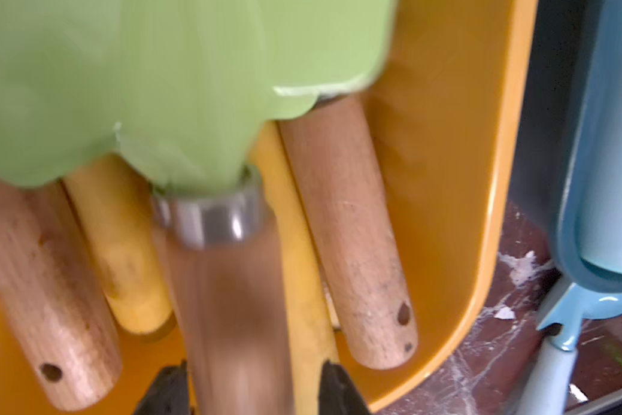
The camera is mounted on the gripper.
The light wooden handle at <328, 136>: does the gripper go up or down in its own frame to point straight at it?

up

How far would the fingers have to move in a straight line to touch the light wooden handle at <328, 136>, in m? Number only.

0.060

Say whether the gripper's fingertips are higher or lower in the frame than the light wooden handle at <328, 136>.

lower

